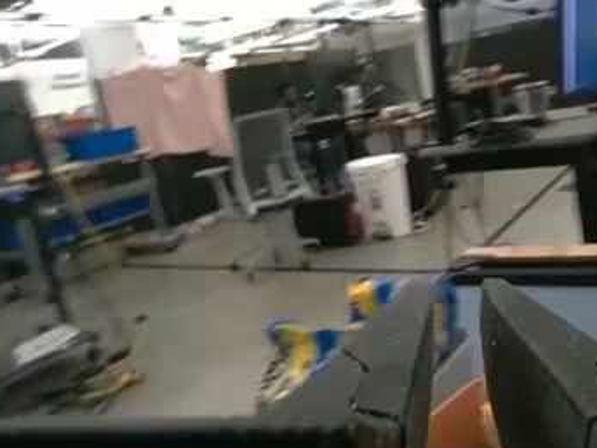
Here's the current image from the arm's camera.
Operator: The surface at x=248, y=401 is how far from the camera (metres)?
Robot: That's 2.44 meters.
Operator: What's the z-distance of the surface at x=348, y=248 from the camera (metres)?
Robot: Roughly 4.37 meters from the viewpoint.
Operator: In the actual world, the surface at x=348, y=248 is how far from the surface at x=0, y=419 (metres)?
Robot: Just about 2.41 meters.
Operator: What's the depth of the surface at x=0, y=419 in this frame (metres)?
Robot: It's roughly 2.78 meters from the lens.
